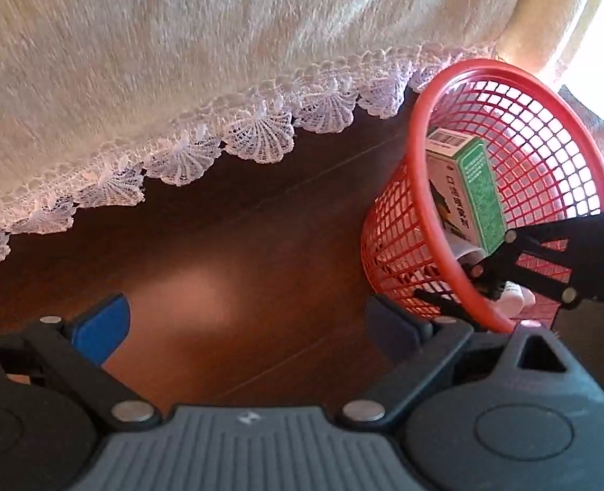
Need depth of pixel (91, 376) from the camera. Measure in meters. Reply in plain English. The distance from the camera to pixel (91, 376) is 0.069 meters.
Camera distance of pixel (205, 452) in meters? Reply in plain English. Pixel (205, 452) appears at a camera distance of 0.055 meters.
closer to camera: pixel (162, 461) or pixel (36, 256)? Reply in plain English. When pixel (162, 461) and pixel (36, 256) are compared by distance to the camera, the closer is pixel (162, 461).
